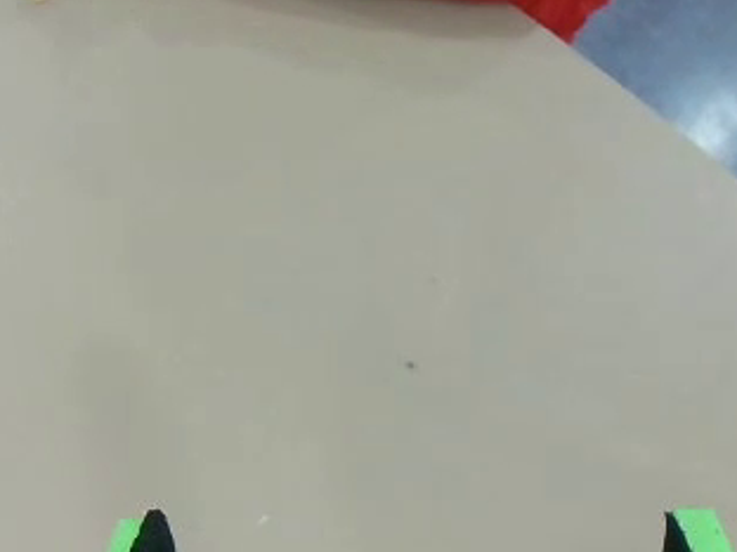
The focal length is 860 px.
The depth of pixel (168, 454) is 0.421 m.
Of pixel (719, 60) and pixel (655, 371), the shallower in depth is pixel (655, 371).
Pixel (173, 241) has a depth from the camera of 0.469 m.
The depth of pixel (173, 5) is 0.539 m.
The distance separating pixel (672, 279) and pixel (173, 241) is roughly 0.294 m.
From the lens, pixel (672, 279) is about 0.498 m away.
Pixel (523, 307) lies at a distance from pixel (719, 60) of about 1.569 m.
From where the picture was taken, pixel (523, 307) is about 0.478 m away.
